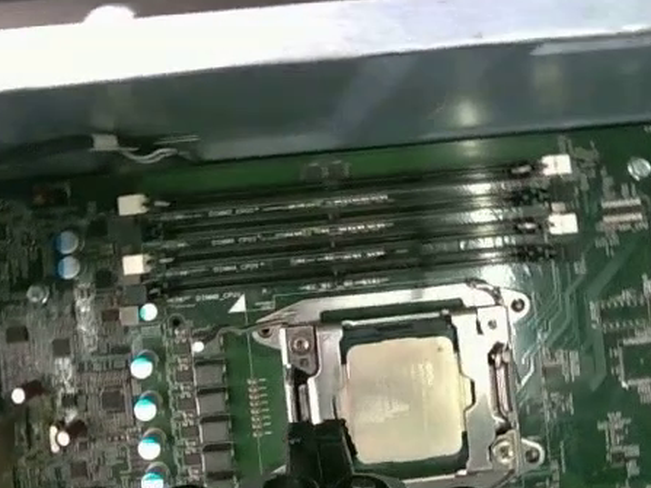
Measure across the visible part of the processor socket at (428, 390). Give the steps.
Physical span ≈ 8.3 cm
Edges: (287, 406), (515, 381)
Span in pixels = √((515 - 287)² + (406 - 381)²) = 229 px
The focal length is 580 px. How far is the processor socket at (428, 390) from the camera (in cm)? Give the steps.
Distance = focal length × physical span / span in pixels = 580 × 8.3 / 229 = 21.0 cm
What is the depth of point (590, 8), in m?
0.065
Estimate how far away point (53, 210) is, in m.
0.212
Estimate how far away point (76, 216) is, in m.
0.212
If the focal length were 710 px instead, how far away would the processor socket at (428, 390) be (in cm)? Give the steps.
Distance = focal length × physical span / span in pixels = 710 × 8.3 / 229 = 25.7 cm
